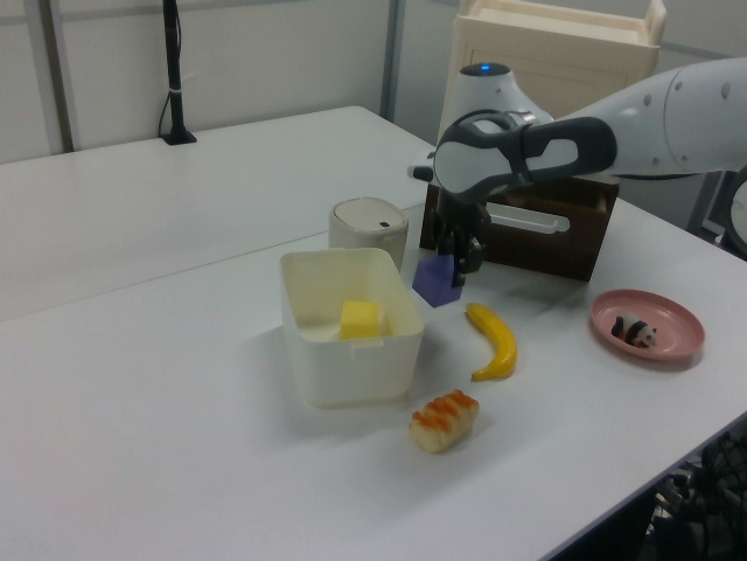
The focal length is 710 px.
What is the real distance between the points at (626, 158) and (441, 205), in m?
0.367
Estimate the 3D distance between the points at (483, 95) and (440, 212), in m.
0.204
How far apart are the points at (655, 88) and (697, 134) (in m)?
0.074
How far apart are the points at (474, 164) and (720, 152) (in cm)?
27.7
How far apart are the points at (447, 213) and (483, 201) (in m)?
0.056
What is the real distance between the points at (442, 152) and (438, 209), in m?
0.207
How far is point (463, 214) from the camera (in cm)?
106.0
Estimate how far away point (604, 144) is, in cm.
74.0
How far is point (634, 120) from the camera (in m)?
0.728
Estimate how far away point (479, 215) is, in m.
1.071
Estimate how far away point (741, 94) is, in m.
0.645
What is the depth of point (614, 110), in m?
0.741
